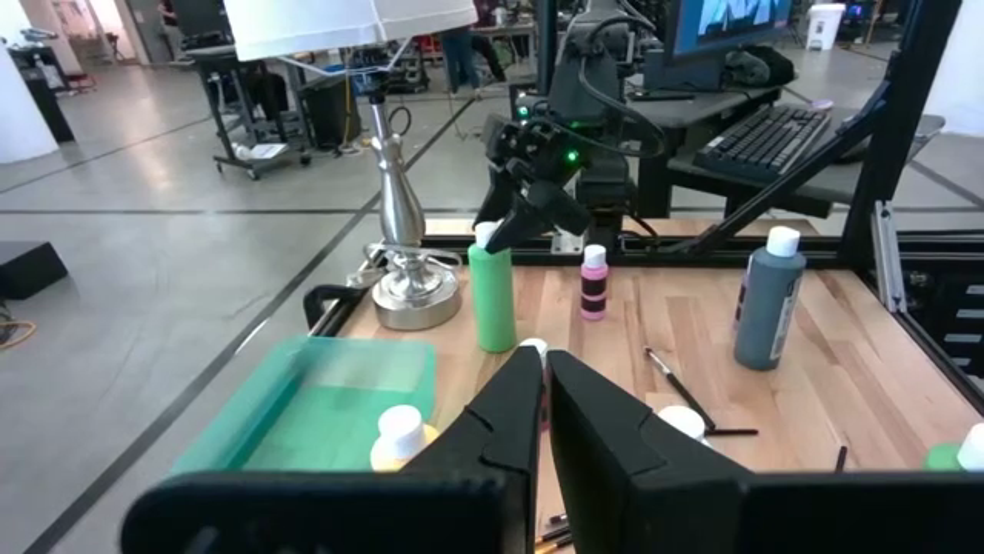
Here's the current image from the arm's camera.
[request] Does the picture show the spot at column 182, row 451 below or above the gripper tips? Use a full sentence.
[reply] The spot at column 182, row 451 appears below the gripper tips in the picture.
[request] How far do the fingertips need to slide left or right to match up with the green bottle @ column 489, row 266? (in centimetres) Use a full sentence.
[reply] Measured left/right from the fingertips, the green bottle @ column 489, row 266 sits 1.8 cm left.
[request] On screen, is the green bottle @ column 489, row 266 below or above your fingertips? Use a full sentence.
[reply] In the photo, the green bottle @ column 489, row 266 is above the fingertips.
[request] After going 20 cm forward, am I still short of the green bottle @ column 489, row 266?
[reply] Yes.
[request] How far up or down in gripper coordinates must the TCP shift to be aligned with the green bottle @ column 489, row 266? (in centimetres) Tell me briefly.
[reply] Shift 10.0 cm down.
